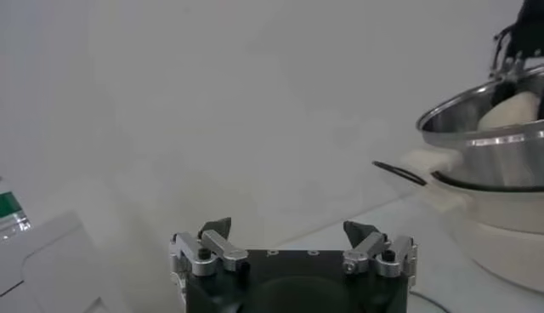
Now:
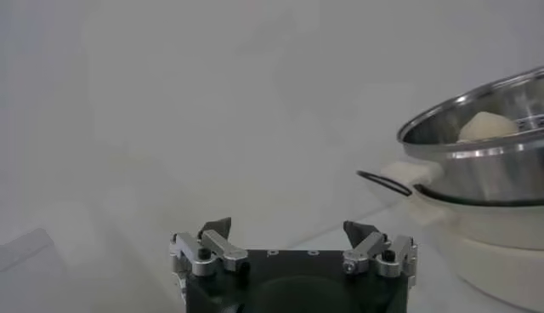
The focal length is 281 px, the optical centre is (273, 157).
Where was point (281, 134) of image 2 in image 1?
[299, 124]
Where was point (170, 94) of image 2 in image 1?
[191, 84]
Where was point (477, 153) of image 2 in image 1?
[497, 140]
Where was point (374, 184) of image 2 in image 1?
[389, 173]
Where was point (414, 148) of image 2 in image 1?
[433, 136]
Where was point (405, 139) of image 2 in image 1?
[424, 128]
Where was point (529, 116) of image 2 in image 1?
out of view
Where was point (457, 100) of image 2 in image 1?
[478, 91]
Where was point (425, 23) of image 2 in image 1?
[445, 13]
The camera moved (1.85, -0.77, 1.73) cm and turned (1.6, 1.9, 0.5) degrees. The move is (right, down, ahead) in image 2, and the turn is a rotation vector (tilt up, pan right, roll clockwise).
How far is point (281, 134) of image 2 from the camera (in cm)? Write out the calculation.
Match in image 1: (299, 124)
Lens distortion: small
Without the rotation = (299, 124) rotated by (-1.6, -1.9, -0.5) degrees = (289, 132)
Disparity in x = 289 - 281 = 8 px, too small to triangulate
Estimated depth ≈ 64.6 cm
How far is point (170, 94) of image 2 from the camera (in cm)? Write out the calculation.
Match in image 1: (191, 84)
Lens distortion: small
Without the rotation = (191, 84) rotated by (-1.6, -1.9, -0.5) degrees = (181, 92)
Disparity in x = 181 - 170 = 11 px
Pixels from centre = 181 - 273 = -92 px
Depth = (focal length × move right - pixels from centre × move ahead) / disparity = (281 × 1.85 - (-92) × 1.73) / 11 = (519.85 - (-159.16)) / 11 = 679.01 / 11 = 61.7 cm
